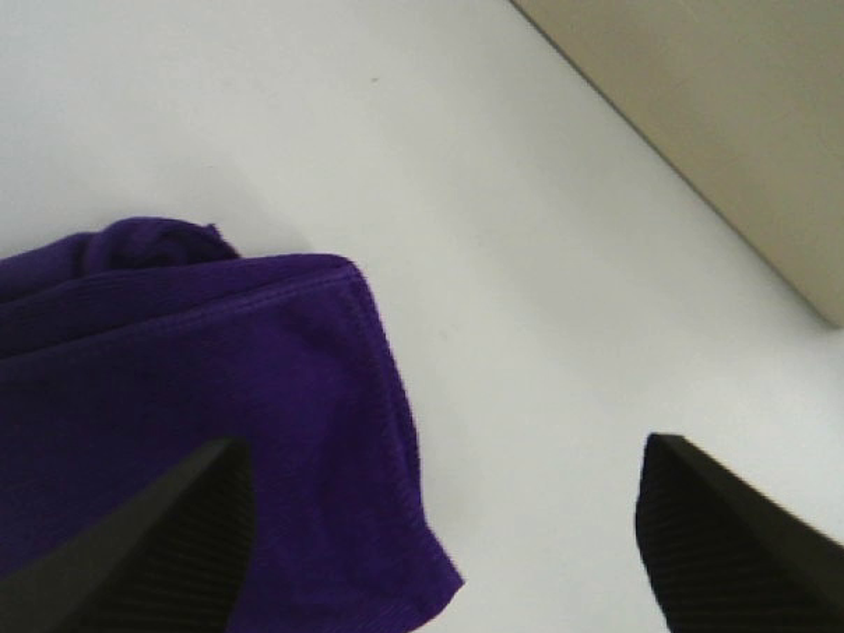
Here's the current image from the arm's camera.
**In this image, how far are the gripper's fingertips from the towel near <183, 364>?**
Around 13.4 centimeters to the towel near <183, 364>.

